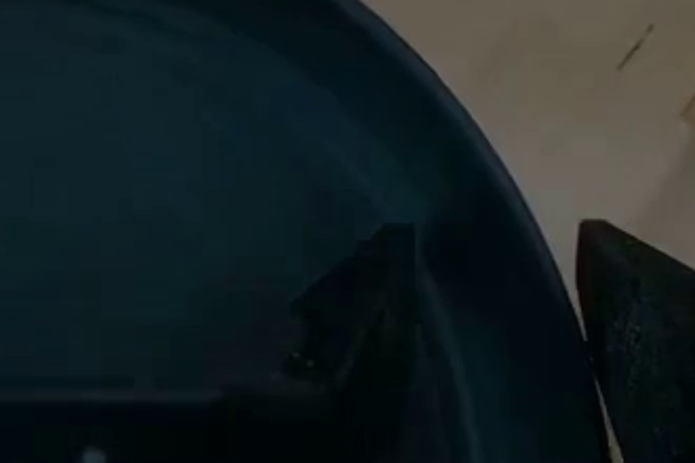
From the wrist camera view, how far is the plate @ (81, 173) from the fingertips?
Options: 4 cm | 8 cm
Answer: 8 cm
